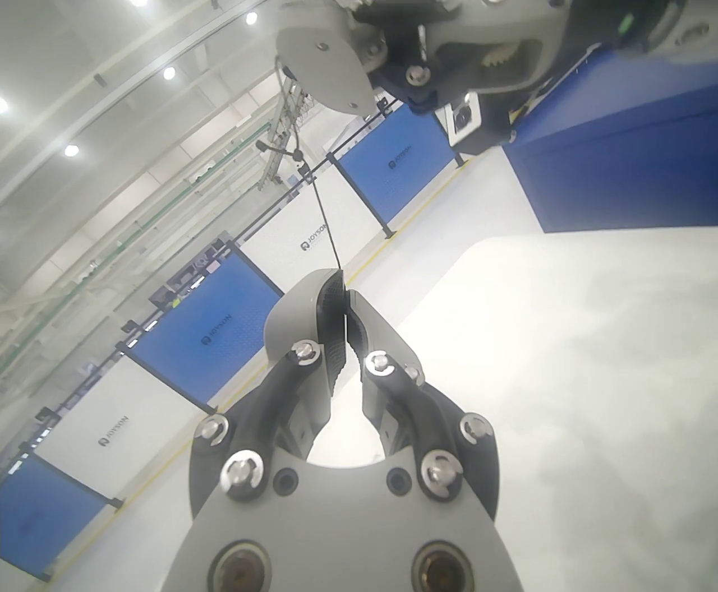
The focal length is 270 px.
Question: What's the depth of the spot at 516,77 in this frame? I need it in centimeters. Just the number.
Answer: 11

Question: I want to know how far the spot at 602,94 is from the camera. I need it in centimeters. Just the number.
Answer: 41

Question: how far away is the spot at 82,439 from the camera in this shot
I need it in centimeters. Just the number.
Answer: 257

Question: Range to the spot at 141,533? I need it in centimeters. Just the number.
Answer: 202

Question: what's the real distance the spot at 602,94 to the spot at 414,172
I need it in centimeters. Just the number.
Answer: 318

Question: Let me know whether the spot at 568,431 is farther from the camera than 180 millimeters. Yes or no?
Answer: Yes

